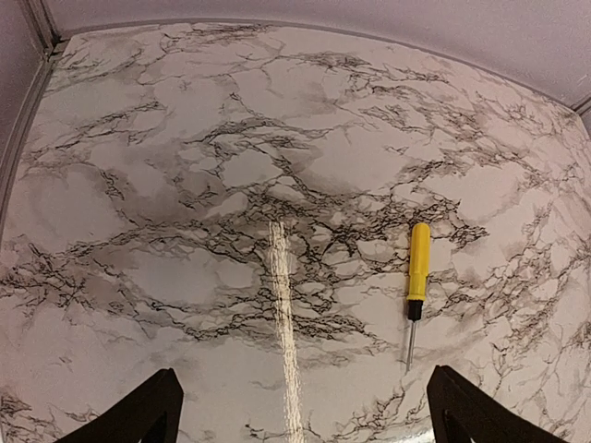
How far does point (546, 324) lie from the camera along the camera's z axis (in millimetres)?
320

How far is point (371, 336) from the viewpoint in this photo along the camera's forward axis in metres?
0.269

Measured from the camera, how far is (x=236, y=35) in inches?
14.13

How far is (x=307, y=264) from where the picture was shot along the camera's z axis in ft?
0.914

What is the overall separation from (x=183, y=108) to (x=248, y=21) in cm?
18.9

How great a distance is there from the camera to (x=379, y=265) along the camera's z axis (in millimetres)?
293

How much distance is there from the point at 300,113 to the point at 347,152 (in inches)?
2.74

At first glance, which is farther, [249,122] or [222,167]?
[249,122]

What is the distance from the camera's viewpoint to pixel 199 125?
0.987 ft

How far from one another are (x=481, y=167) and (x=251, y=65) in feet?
1.084

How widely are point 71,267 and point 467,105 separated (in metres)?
0.554

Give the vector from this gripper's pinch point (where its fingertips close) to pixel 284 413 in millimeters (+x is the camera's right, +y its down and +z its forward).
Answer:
(-15, 103, 138)

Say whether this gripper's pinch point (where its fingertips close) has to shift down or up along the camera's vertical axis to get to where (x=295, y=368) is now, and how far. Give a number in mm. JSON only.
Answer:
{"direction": "down", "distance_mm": 66}

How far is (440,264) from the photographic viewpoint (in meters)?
0.310

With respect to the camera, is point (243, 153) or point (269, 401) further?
point (243, 153)

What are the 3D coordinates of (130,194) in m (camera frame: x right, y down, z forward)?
(-0.160, -0.031, 0.263)

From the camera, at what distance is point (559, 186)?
1.379 feet

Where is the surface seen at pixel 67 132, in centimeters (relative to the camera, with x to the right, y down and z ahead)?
(-25.6, -10.5, 26.6)

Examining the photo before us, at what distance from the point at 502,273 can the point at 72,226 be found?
0.474 meters

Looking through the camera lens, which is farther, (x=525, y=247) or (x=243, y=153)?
(x=525, y=247)

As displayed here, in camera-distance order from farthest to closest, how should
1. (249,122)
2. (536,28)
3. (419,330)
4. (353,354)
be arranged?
(536,28) → (249,122) → (419,330) → (353,354)

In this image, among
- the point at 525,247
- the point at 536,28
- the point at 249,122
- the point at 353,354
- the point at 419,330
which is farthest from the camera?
the point at 536,28

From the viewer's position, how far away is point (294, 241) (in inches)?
11.13

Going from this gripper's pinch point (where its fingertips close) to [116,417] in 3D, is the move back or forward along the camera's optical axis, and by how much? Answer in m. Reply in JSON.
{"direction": "back", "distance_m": 0.033}

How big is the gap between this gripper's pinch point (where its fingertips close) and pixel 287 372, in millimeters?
166

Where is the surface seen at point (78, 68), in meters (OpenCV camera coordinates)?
(-0.287, -0.204, 0.293)

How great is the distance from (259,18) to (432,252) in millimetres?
404
